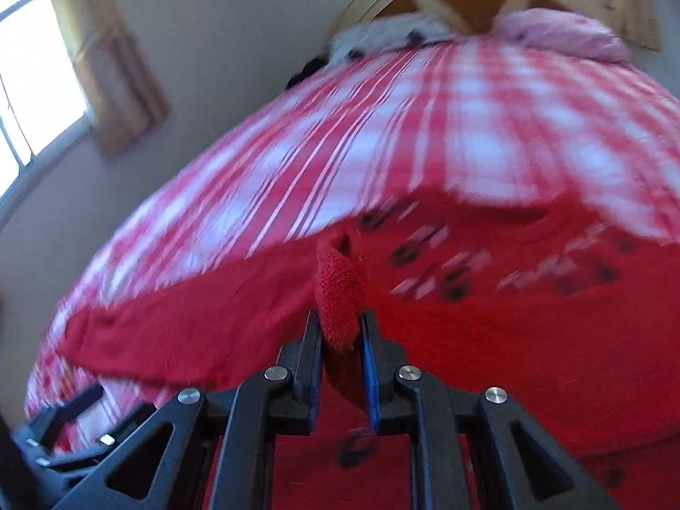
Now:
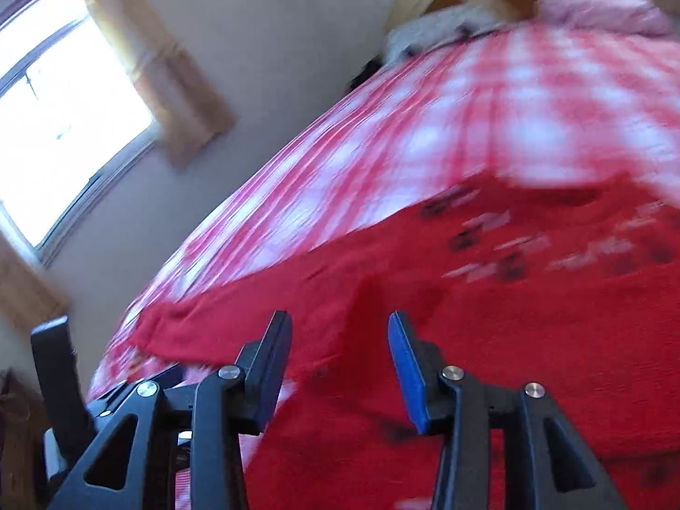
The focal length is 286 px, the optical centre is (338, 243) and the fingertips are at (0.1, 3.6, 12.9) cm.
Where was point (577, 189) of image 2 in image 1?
[521, 207]
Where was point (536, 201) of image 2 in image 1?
[479, 217]
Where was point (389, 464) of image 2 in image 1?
[342, 485]
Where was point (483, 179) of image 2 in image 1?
[423, 191]
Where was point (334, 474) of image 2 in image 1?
[289, 496]
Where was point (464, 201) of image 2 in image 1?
[403, 213]
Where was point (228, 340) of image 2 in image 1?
[157, 353]
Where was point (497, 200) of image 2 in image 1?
[437, 213]
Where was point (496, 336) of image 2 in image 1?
[439, 351]
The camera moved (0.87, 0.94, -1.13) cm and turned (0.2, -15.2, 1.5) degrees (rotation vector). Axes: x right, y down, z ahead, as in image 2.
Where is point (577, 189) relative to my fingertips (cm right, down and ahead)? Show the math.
Match in image 1: (521, 207)
Lens distortion: too large to triangulate
Depth ≈ 17.3 cm
Right of the camera ≈ 20.0 cm
Down from the camera ≈ -4.5 cm
From the fingertips = (right, down, depth) - fingertips = (20.0, -4.5, 17.3) - (0.1, 3.6, 12.9) = (19.9, -8.1, 4.4) cm
Would closing now pinch that exact spot? no
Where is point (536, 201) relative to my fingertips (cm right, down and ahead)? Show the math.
Match in image 1: (479, 217)
Lens distortion: too large to triangulate
Depth ≈ 18.8 cm
Right of the camera ≈ 15.9 cm
Down from the camera ≈ -3.4 cm
From the fingertips = (right, down, depth) - fingertips = (15.9, -3.4, 18.8) - (0.1, 3.6, 12.9) = (15.8, -7.0, 5.9) cm
Would closing now pinch that exact spot? no
